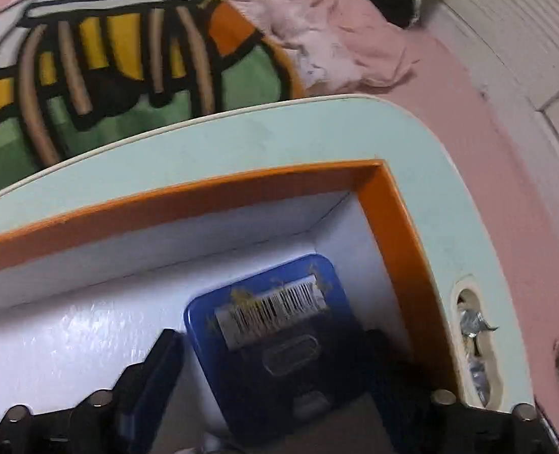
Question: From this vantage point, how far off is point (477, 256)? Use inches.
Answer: 7.7 inches

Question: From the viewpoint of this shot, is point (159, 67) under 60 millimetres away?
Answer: no

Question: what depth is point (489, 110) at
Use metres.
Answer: 0.670 metres

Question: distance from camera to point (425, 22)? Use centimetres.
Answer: 77.1 centimetres

